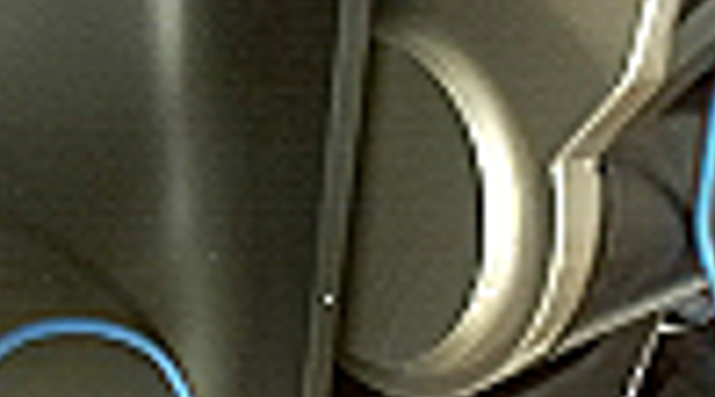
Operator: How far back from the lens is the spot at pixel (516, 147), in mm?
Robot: 161 mm.
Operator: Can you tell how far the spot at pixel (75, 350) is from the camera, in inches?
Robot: 7.0 in.
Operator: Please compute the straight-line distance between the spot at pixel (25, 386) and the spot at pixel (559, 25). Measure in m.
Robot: 0.165 m.
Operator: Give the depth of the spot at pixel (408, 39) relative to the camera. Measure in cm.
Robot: 17.9 cm.
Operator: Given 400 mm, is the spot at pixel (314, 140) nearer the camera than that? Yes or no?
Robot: Yes.
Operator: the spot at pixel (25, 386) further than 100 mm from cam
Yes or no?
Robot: Yes.
